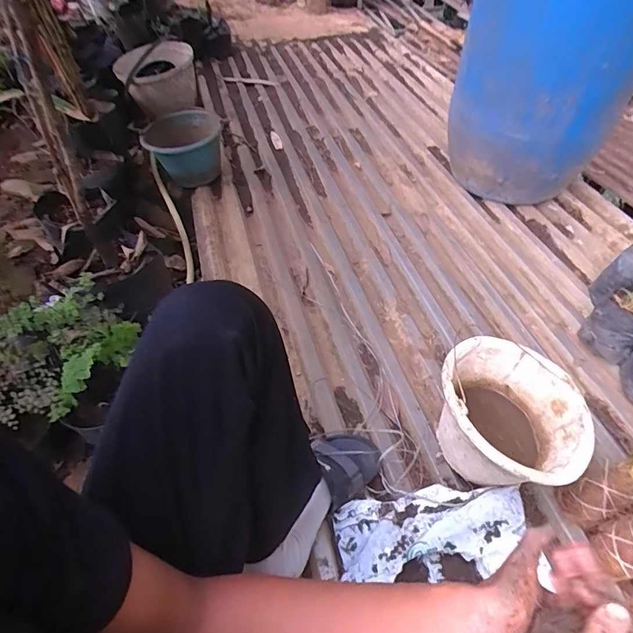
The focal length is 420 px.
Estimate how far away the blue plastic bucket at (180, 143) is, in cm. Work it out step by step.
Opposite edges: (139, 140), (220, 140)
True span ≈ 25.8 cm
Apparent span = 220 − 139 = 81 px
Distance = focal length × true span ÷ apparent span = 420 × 25.8 ÷ 81 = 133.8 cm
